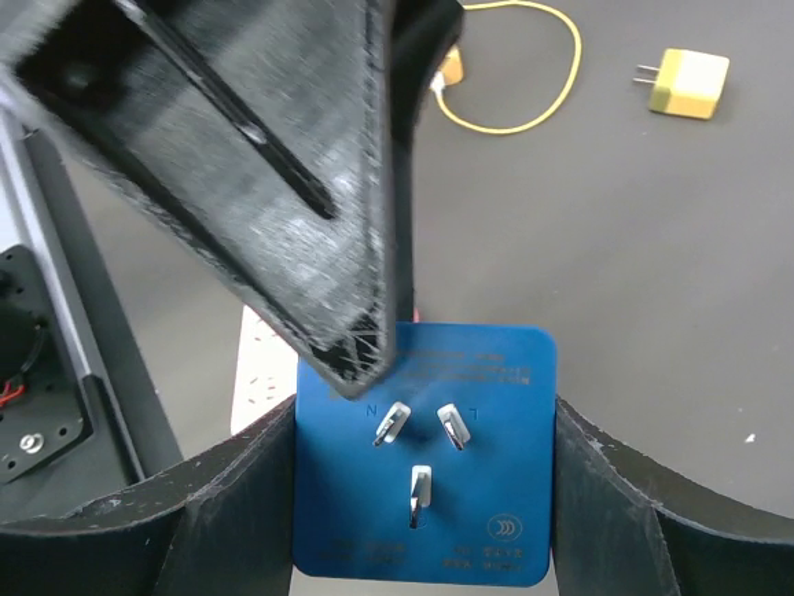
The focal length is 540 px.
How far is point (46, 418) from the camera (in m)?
0.378
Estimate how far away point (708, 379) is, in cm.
32.3
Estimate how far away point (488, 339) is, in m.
0.123
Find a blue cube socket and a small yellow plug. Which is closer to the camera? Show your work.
Blue cube socket: pixel (481, 534), depth ≈ 11.9 cm
Small yellow plug: pixel (688, 83), depth ≈ 37.9 cm
Comparison: 11.9 < 37.9
Closer to the camera: blue cube socket
